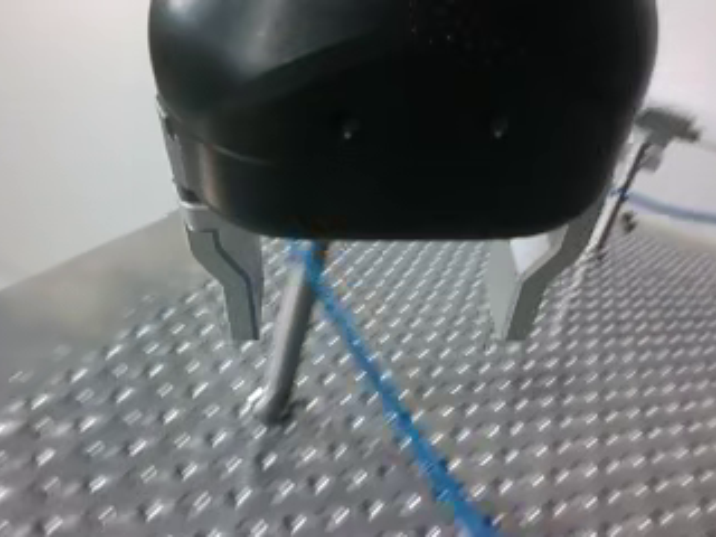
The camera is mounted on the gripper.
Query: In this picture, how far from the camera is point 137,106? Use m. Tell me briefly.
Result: In this image, the depth of point 137,106 is roughly 1.316 m.
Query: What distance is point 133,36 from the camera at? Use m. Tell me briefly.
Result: The camera sees point 133,36 at a depth of 1.268 m.
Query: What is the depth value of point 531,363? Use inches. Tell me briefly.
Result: Point 531,363 sits 13.7 in from the camera.
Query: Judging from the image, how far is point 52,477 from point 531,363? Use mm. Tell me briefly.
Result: Point 52,477 and point 531,363 sit about 232 mm from each other.
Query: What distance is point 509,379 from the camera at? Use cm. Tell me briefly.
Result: Point 509,379 appears at a camera distance of 32.6 cm.
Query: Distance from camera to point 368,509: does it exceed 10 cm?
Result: Yes.
